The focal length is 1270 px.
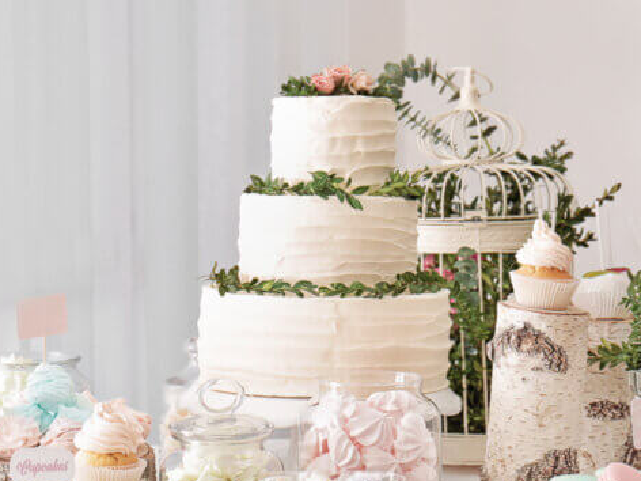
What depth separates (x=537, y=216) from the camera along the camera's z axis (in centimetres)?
255

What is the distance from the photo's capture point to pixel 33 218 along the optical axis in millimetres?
3457

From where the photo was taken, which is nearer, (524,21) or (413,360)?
(413,360)

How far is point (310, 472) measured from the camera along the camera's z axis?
169cm

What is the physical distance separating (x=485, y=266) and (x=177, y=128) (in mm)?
1660

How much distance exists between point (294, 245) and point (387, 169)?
0.82ft

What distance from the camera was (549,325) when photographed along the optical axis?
69.6 inches

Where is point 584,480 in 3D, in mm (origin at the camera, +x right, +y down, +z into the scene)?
(341, 310, 1626)

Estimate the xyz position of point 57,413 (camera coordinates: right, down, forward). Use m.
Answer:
(-0.39, 0.26, 1.92)

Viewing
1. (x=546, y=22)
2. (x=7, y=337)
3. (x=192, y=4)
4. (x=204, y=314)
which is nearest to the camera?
(x=204, y=314)

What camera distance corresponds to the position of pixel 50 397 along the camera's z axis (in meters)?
1.92

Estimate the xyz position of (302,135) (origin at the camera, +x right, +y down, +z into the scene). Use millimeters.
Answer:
(-31, -183, 2207)

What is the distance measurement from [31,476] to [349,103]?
0.85 metres

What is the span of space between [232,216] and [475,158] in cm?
172

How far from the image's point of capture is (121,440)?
5.30 feet

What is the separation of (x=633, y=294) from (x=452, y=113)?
2.48ft

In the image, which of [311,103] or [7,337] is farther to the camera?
[7,337]

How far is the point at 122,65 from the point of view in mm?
3705

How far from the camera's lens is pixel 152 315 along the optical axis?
3920 mm

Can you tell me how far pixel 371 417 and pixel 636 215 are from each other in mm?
3012

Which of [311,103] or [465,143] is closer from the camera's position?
[311,103]

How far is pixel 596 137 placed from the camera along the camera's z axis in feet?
15.2

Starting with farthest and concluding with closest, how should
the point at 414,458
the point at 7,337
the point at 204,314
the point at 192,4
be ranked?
1. the point at 192,4
2. the point at 7,337
3. the point at 204,314
4. the point at 414,458
